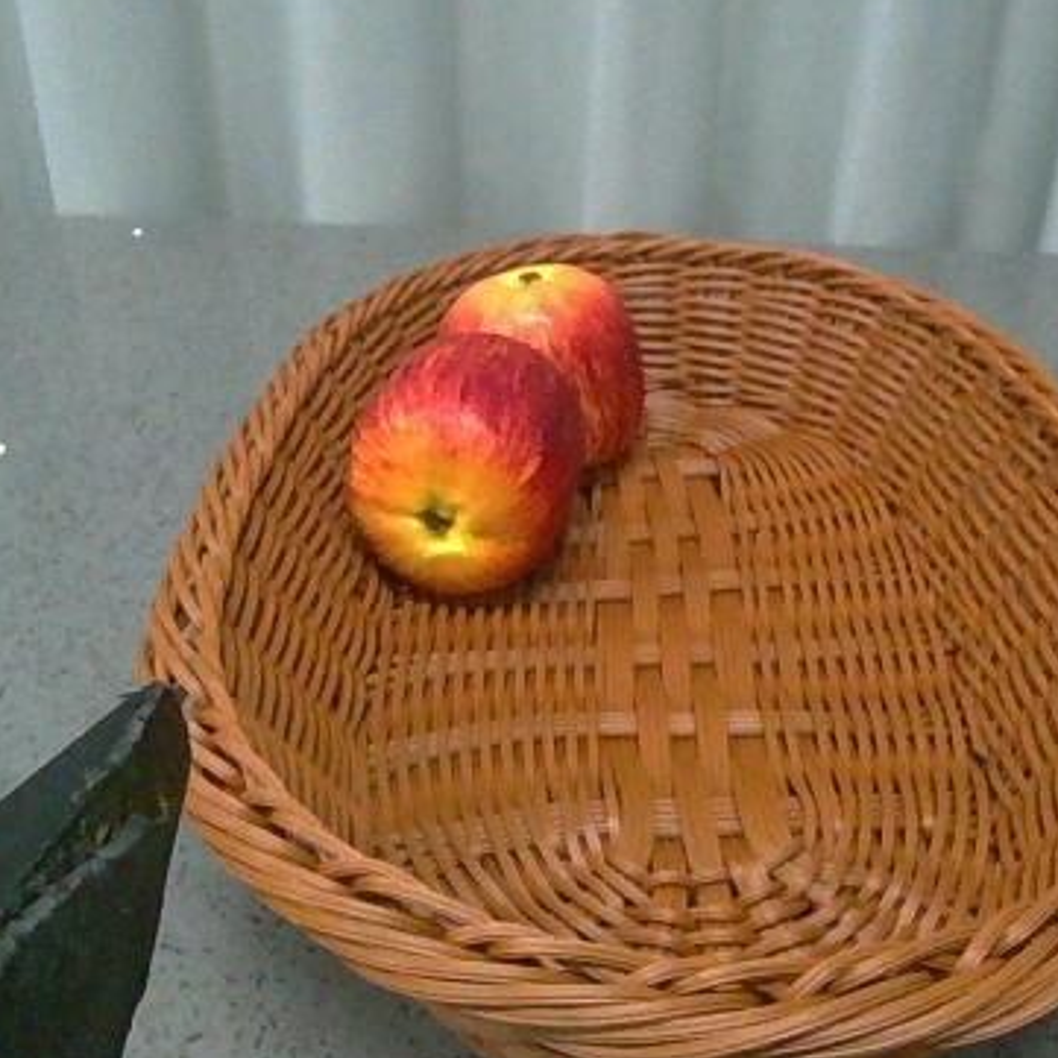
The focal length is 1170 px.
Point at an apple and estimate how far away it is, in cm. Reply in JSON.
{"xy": [467, 441], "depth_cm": 31.1}
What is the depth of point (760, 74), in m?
0.653
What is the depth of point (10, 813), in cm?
8.0
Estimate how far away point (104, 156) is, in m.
0.671
